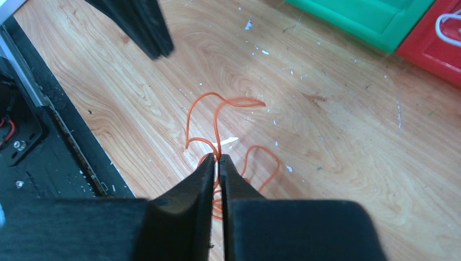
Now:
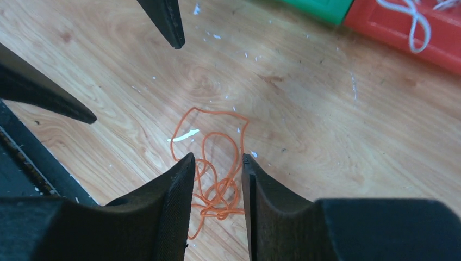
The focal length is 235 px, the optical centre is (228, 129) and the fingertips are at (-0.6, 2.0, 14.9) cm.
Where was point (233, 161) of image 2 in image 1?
[269, 173]
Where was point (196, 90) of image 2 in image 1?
[239, 100]
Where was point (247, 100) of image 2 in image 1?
[288, 115]
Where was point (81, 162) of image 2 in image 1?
[123, 153]
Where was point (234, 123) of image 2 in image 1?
[272, 136]
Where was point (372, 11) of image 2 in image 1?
[429, 44]
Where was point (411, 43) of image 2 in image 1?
out of view
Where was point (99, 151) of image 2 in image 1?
[141, 145]
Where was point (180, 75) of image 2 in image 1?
[225, 84]
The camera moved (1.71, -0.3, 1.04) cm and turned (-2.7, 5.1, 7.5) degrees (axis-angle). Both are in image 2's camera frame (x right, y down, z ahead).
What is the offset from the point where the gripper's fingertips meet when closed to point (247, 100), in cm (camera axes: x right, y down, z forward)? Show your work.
Same point in image 1: (288, 115)
Lens distortion: small
With the camera's turn undone = (288, 115) rotated by (2.7, -5.1, -7.5) degrees = (263, 98)
Disparity in x = 263 - 247 = 16 px
Pixels from centre = 263 - 228 = 35 px
Depth = (focal length * move right - pixels from centre * move ahead) / disparity = (235 * 1.71 - 35 * 1.04) / 16 = (401.85 - 36.4) / 16 = 365.45 / 16 = 22.8 cm
Right of the camera = (x - centre x) * depth / focal length = (247 - 228) * 22.8 / 235 = 1.8 cm
Down from the camera = (y - centre y) * depth / focal length = (100 - 129) * 22.8 / 235 = -2.8 cm
Offset = (right, down, depth) - fingertips = (1.8, -2.8, 22.8) - (-0.6, 2.0, 14.9) = (2.4, -4.8, 7.9) cm
If I closed now, would that point be between the fingertips? no
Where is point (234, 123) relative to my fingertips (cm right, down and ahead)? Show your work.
Same point in image 1: (272, 136)
Lens distortion: small
With the camera's turn undone = (272, 136) rotated by (2.7, -5.1, -7.5) degrees = (251, 121)
Disparity in x = 251 - 234 = 17 px
Pixels from centre = 251 - 228 = 23 px
Depth = (focal length * move right - pixels from centre * move ahead) / disparity = (235 * 1.71 - 23 * 1.04) / 17 = (401.85 - 23.92) / 17 = 377.93 / 17 = 22.2 cm
Right of the camera = (x - centre x) * depth / focal length = (234 - 228) * 22.2 / 235 = 0.6 cm
Down from the camera = (y - centre y) * depth / focal length = (123 - 129) * 22.2 / 235 = -0.6 cm
Offset = (right, down, depth) - fingertips = (0.6, -0.6, 22.2) - (-0.6, 2.0, 14.9) = (1.2, -2.6, 7.3) cm
If I closed now, would that point be between the fingertips? no
